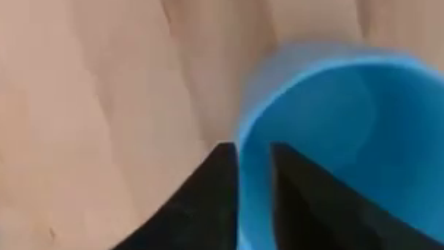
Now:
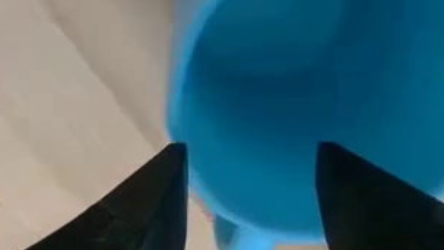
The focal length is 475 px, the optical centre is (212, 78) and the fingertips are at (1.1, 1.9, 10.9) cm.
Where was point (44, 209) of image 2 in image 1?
[110, 224]
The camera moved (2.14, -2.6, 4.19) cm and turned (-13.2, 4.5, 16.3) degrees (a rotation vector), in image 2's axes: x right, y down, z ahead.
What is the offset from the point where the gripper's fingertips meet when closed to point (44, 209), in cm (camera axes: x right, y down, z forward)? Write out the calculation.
In image 1: (110, 224)
Lens distortion: small
Corrected for the turn = (110, 224) rotated by (13.2, -4.5, -16.3) degrees = (105, 140)
Disparity in y = 140 - 209 = -69 px
Pixels from centre = 140 - 78 = 62 px
Depth = (focal length * move down - pixels from centre * move ahead) / disparity = (475 * (-2.6) - 62 * 4.19) / (-69) = (-1235 - 259.78) / (-69) = -1494.78 / (-69) = 21.7 cm
Right of the camera = (x - centre x) * depth / focal length = (44 - 212) * 21.7 / 475 = -7.7 cm
Down from the camera = (y - centre y) * depth / focal length = (209 - 78) * 21.7 / 475 = 6.0 cm
From the fingertips = (right, down, depth) - fingertips = (-7.7, 6.0, 21.7) - (1.1, 1.9, 10.9) = (-8.8, 4.1, 10.8) cm
Between the fingers? no
